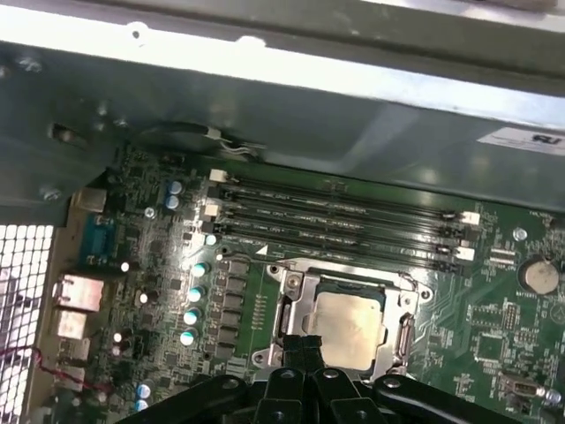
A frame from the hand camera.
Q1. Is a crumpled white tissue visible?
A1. nope

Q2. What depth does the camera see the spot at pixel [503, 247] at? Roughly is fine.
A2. approx. 214mm

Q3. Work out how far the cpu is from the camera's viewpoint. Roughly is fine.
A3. approx. 206mm

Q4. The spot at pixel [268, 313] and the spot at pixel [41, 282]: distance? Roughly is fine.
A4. approx. 124mm

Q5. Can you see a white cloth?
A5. nope

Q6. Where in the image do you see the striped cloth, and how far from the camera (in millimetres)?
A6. The camera can't see the striped cloth from here.

